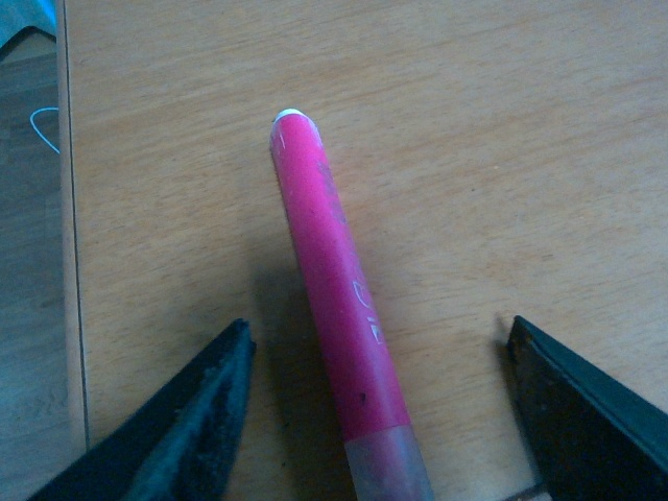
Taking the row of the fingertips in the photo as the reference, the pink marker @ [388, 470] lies below it.
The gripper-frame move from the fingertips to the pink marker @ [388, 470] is 1 mm to the right, 12 mm down and 28 mm back.
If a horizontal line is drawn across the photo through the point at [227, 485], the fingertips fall above it.
